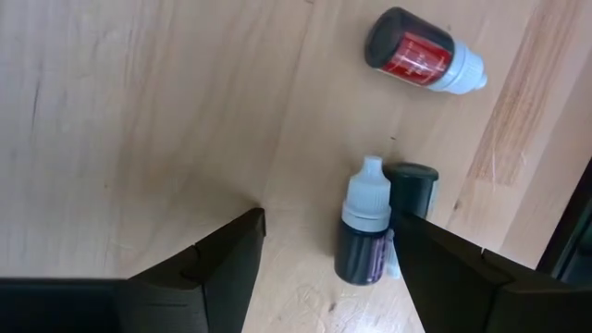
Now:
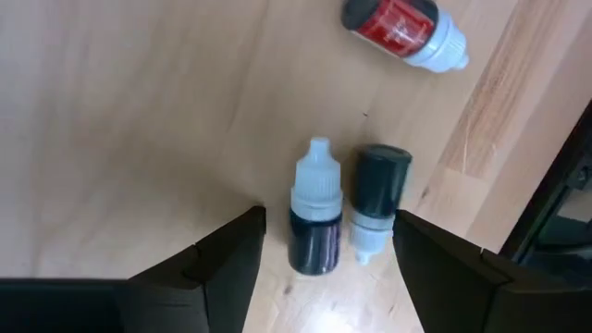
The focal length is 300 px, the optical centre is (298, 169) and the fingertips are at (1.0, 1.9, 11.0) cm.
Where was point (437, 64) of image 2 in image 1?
[457, 87]
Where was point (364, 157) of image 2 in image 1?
[392, 175]
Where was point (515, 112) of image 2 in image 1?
[540, 119]
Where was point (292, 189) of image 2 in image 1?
[344, 202]
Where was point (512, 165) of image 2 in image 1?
[544, 169]
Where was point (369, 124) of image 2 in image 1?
[397, 146]
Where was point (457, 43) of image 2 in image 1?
[475, 66]
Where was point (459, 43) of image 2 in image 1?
[476, 66]
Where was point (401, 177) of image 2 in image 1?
[428, 192]
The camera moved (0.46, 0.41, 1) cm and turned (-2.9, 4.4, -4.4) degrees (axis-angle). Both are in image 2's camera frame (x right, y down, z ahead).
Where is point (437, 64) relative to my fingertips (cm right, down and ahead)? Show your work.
In image 1: (457, 87)
Lens distortion: small
With the camera's turn undone = (457, 87) rotated by (2.9, -4.4, 4.4) degrees = (437, 85)
Disparity in y = 85 - 64 = 21 px
Pixels from centre = 85 - 169 = -84 px
Depth = (focal length * move down - pixels from centre * move ahead) / disparity = (300 * 0.41 - (-84) * 1) / 21 = (123 - (-84)) / 21 = 207 / 21 = 9.9 cm
Right of the camera = (x - centre x) * depth / focal length = (437 - 298) * 9.9 / 300 = 4.6 cm
Down from the camera = (y - centre y) * depth / focal length = (64 - 169) * 9.9 / 300 = -3.5 cm
From the fingertips = (right, down, depth) - fingertips = (4.6, -3.5, 9.9) - (1.0, 1.9, 11.0) = (3.6, -5.4, -1.1) cm
Would the fingertips close on that exact spot? no
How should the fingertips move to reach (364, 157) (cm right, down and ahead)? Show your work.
In image 1: (392, 175)
Lens distortion: small
With the camera's turn undone = (392, 175) rotated by (2.9, -4.4, 4.4) degrees = (367, 166)
Disparity in y = 166 - 157 = 9 px, too small to triangulate
Estimated depth: about 10.6 cm
Right of the camera = (x - centre x) * depth / focal length = (364 - 298) * 10.6 / 300 = 2.3 cm
Down from the camera = (y - centre y) * depth / focal length = (157 - 169) * 10.6 / 300 = -0.4 cm
From the fingertips = (right, down, depth) - fingertips = (2.3, -0.4, 10.6) - (1.0, 1.9, 11.0) = (1.3, -2.3, -0.4) cm
Would the fingertips close on that exact spot? no
